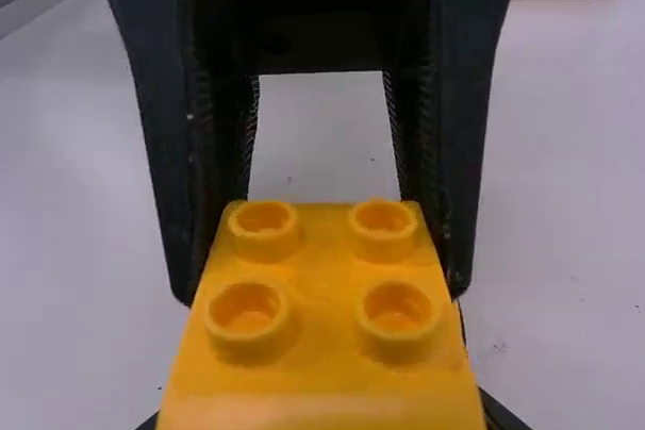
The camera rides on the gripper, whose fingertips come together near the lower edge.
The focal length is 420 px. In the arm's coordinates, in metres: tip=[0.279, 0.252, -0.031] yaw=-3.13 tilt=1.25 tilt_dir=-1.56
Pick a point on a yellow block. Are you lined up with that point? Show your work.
Yellow block: pixel (320, 371)
Going straight down, the gripper lands at: (336, 411)
Offset right in the picture ≈ -0.001 m
Offset up in the picture ≈ -0.014 m (measured parallel to the ground, though from here the point appears above the landing spot)
Picture right, in the arm's axes = (cos(yaw), sin(yaw)) = (cos(-3.13), sin(-3.13)) = (-1.000, -0.012)
Picture up, in the arm's axes = (-sin(yaw), cos(yaw)) = (0.012, -1.000)
Move = offset right × picture right + offset up × picture up = -0.001 × (-1.000, -0.012) + (-0.014) × (0.012, -1.000) = (0.001, 0.014) m
New position = tip + move = (0.279, 0.252) + (0.001, 0.014) = (0.280, 0.266) m
Length of the move = √(0.001² + 0.014²) = 0.014 m
Lined up (within 0.02 m)? 0.014 < 0.02, so yes
